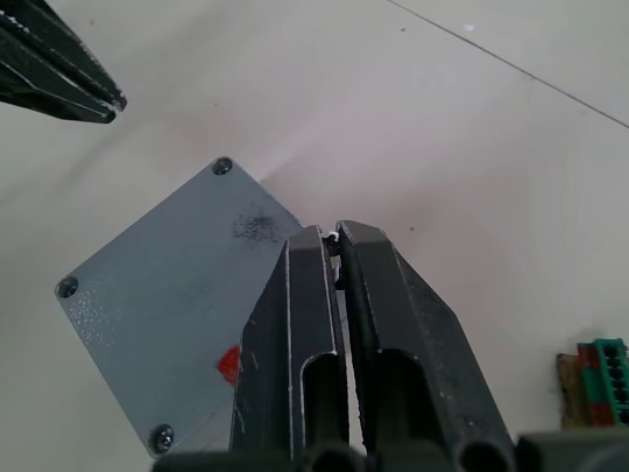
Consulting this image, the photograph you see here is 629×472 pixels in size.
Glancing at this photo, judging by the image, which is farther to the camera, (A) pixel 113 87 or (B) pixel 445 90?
(B) pixel 445 90

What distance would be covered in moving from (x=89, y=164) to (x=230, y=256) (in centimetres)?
14.9

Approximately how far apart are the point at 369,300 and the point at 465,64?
0.695ft

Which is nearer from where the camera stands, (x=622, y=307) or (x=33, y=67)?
(x=33, y=67)

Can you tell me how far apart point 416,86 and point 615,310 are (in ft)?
0.451

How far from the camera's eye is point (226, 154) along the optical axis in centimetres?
23.1

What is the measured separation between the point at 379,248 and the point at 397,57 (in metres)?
0.201

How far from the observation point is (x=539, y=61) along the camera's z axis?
0.776 feet

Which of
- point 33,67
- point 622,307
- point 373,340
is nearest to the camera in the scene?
point 373,340

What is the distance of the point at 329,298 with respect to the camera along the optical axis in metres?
0.072

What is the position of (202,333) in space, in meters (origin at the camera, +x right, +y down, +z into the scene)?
(-0.031, 0.027, 0.125)

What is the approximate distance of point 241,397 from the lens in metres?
0.061

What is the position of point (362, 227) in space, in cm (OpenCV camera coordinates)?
(1.0, -0.2, 9.4)

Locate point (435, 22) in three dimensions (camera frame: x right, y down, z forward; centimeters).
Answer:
(7.0, -12.3, 26.3)

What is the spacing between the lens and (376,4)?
27.7 cm

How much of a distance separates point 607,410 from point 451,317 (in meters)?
0.110

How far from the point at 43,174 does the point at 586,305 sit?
26.6cm

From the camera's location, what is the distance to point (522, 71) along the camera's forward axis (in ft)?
0.769

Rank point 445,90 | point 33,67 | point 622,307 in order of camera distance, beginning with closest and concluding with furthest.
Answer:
point 33,67
point 622,307
point 445,90

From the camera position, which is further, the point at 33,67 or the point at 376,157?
the point at 376,157

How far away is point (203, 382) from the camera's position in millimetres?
118

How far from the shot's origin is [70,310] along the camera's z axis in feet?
0.432

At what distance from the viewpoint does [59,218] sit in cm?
22.6
